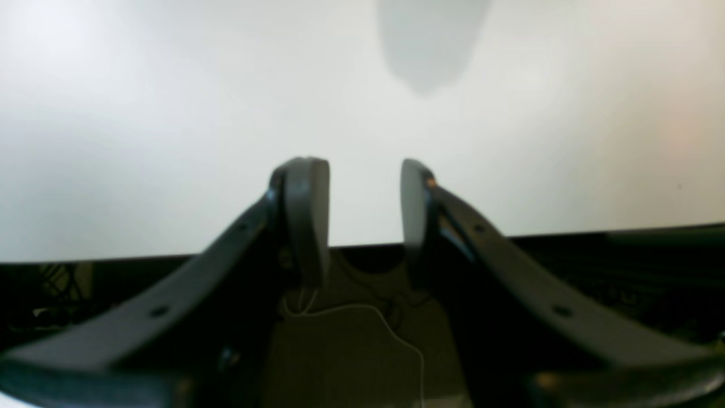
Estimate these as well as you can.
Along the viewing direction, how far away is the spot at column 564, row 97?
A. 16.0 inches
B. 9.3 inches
B
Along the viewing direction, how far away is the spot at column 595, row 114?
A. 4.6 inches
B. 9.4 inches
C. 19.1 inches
B
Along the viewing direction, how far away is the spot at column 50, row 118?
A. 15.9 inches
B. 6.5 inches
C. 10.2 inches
B
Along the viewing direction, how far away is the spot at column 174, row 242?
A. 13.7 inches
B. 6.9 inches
B
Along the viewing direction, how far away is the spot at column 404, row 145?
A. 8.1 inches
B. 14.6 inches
A
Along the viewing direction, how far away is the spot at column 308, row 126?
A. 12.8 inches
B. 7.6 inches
B
